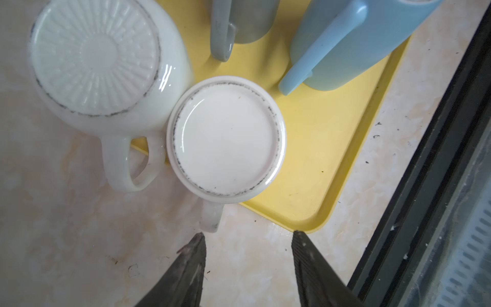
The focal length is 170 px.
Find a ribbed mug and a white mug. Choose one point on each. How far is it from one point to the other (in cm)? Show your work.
Ribbed mug: pixel (96, 55), depth: about 10.2 cm
White mug: pixel (225, 138), depth: about 11.4 cm
Difference in the image plane: about 8.8 cm
Depth difference = 11.4 - 10.2 = 1.2 cm
Total distance = sqrt(difference in the image plane^2 + depth difference^2) = sqrt(8.8^2 + 1.2^2) = 8.9 cm
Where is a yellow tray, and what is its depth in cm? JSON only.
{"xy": [331, 160], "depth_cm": 19.9}
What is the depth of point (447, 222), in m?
0.204
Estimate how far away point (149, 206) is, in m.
0.190
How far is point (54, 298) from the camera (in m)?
0.185
